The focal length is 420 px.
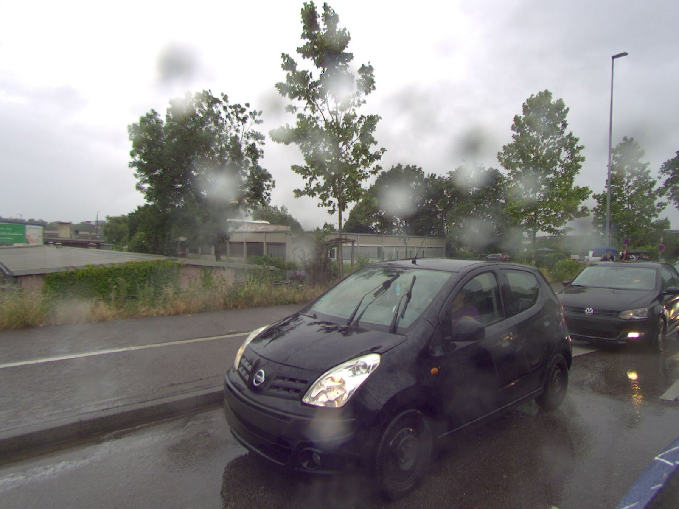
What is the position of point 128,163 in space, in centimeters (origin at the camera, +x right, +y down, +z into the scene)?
(-1633, -682, 3222)

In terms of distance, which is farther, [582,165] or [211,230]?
[211,230]

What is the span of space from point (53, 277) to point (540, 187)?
2115 cm

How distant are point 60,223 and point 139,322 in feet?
203

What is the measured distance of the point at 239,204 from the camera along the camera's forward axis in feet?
135

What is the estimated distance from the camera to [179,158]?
29922mm

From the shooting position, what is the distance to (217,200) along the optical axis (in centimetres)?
3472

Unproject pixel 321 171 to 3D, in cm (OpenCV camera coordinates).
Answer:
(-54, -228, 1204)

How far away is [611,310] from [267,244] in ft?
150

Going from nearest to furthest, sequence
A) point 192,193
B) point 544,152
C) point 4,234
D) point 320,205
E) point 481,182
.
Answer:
point 320,205
point 544,152
point 192,193
point 4,234
point 481,182

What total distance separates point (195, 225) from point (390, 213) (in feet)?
150

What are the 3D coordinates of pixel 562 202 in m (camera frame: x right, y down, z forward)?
(9.88, -2.24, 18.88)

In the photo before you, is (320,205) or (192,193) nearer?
(320,205)

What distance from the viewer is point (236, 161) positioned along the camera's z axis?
36.1 m

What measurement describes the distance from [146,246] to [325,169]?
148 ft

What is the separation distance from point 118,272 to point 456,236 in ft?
213

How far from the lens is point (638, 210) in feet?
91.4

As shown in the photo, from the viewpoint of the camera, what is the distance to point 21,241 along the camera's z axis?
4560 centimetres

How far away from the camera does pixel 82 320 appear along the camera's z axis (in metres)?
6.86

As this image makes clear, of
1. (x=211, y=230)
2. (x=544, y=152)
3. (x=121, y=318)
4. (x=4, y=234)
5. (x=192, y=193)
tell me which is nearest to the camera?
(x=121, y=318)

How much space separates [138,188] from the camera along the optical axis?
33462 millimetres

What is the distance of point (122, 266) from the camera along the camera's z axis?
17.9 m

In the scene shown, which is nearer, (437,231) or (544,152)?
(544,152)
